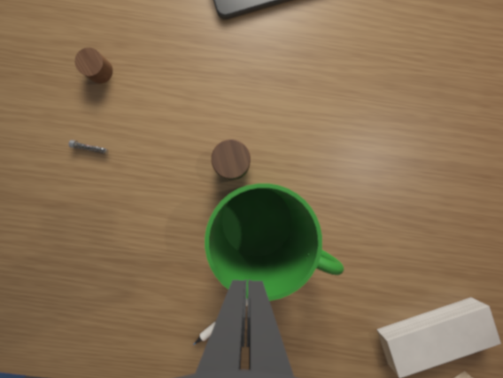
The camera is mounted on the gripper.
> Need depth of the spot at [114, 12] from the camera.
It's 284 mm away.
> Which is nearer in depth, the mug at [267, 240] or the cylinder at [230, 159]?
The cylinder is closer.
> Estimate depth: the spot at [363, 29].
The spot at [363, 29] sits about 291 mm away.
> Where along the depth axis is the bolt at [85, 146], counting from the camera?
277 mm or so.
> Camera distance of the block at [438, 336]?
274 mm.
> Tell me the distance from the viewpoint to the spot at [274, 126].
Maybe 290 mm.
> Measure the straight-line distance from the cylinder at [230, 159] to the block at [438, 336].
283 mm
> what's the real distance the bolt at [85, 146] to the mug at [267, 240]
Close to 219 mm.
